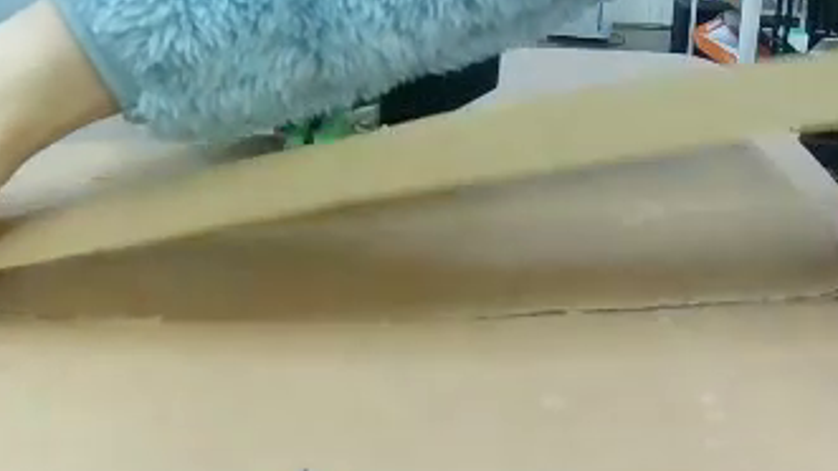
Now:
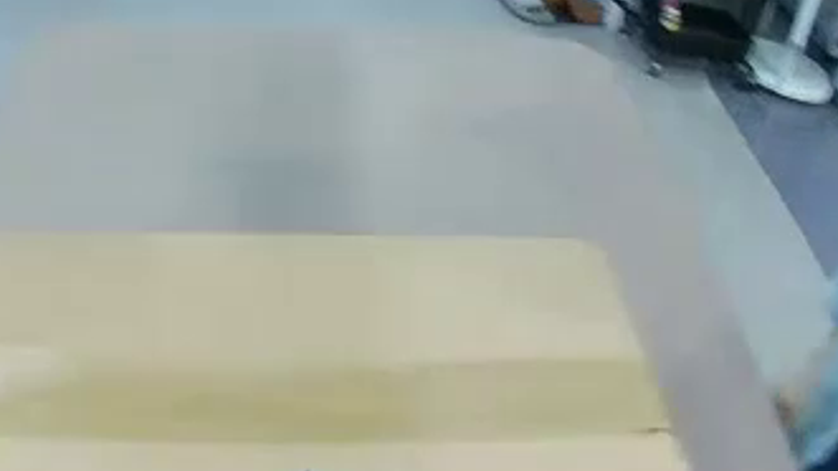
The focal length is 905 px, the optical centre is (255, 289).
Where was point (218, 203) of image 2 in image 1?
hidden
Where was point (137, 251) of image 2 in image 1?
[110, 156]
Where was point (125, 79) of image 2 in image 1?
hidden
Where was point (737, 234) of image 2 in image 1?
out of view
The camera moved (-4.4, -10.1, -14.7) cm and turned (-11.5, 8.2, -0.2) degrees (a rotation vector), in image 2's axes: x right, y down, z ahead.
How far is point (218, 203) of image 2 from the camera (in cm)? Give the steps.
In image 1: hidden, so can't triangulate
Depth by eye ≈ 66.8 cm
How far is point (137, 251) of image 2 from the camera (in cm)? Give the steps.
In image 1: (110, 156)
Lens distortion: small
With the camera's turn undone = (110, 156) rotated by (11.5, -8.2, 0.2) degrees = (-38, -47)
Disparity in y = -47 − 251 = -298 px
Pixels from centre = -47 − 289 = -336 px
Depth = (focal length × move down − pixels from centre × move ahead) ÷ disparity = (905 × (-10.1) − (-336) × (-14.7)) ÷ (-298) = (-9140.5 − 4939.2) ÷ (-298) = -14079.7 ÷ (-298) = 47.2 cm
